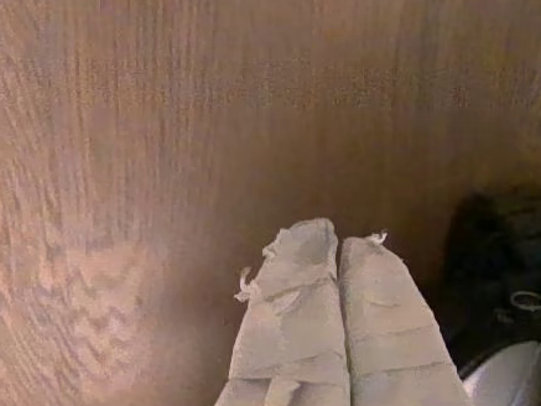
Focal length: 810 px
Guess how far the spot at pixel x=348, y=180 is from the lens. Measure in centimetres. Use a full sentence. Seen from the camera, the spot at pixel x=348, y=180 lies at a depth of 66.4 centimeters.
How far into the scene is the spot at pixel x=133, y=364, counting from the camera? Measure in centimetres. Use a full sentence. The estimated depth of the spot at pixel x=133, y=364 from the camera is 68.3 centimeters.
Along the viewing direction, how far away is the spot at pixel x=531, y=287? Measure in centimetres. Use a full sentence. The spot at pixel x=531, y=287 has a depth from the camera of 50.7 centimeters.
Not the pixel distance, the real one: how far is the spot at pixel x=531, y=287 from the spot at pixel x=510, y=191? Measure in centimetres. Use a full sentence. The segment joining the spot at pixel x=531, y=287 and the spot at pixel x=510, y=191 has a length of 15.4 centimeters.
